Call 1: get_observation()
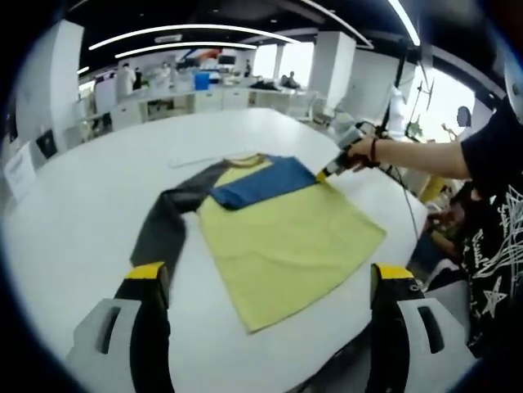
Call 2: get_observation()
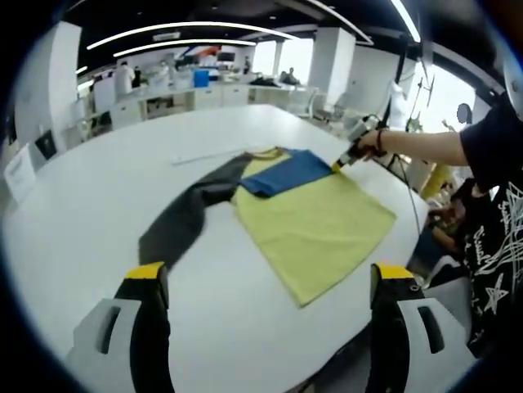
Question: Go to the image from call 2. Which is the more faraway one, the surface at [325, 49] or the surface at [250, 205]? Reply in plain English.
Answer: As for the surface at [325, 49] and the surface at [250, 205], the farther away is the surface at [325, 49].

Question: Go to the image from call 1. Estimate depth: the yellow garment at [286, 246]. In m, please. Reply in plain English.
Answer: The z-distance from the camera to the yellow garment at [286, 246] is 0.30 meters.

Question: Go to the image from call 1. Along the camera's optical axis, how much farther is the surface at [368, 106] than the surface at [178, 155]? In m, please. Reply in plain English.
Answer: The surface at [368, 106] is more remote from the camera than the surface at [178, 155] by 3.34 meters.

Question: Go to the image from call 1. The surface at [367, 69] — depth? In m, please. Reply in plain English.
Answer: From where the picture was taken, the surface at [367, 69] is about 3.33 meters away.

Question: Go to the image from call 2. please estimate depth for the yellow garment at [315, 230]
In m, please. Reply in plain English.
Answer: The picture puts the yellow garment at [315, 230] at a depth of 0.33 meters.

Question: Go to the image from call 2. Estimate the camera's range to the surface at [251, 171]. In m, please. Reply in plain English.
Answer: The surface at [251, 171] has a depth from the camera of 0.46 meters.

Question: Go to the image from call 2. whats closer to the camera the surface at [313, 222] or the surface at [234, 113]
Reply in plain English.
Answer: Comparing the surface at [313, 222] and the surface at [234, 113], the smaller distance from the camera belongs to the surface at [313, 222].

